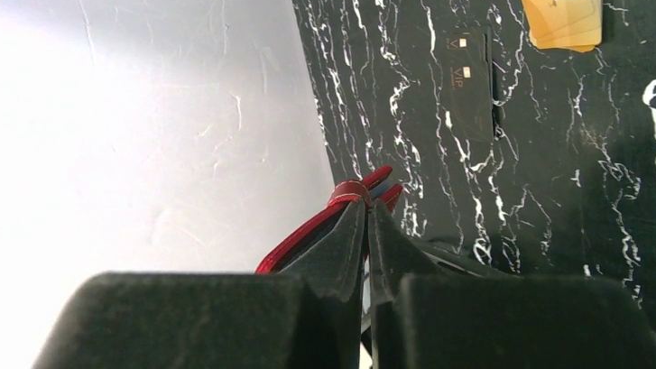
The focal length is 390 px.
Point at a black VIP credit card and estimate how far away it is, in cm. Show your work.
Position in the image: (467, 67)
Edges: (466, 28), (470, 138)
Size in pixels = √((470 − 466)² + (138 − 28)²) = 110 px
Physical size ≈ 11.7 cm
Distance from the camera = focal length × physical size ÷ size in pixels = 390 × 11.7 ÷ 110 = 41.5 cm
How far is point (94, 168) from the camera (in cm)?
57.4
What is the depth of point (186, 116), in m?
0.639
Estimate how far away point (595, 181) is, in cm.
33.7
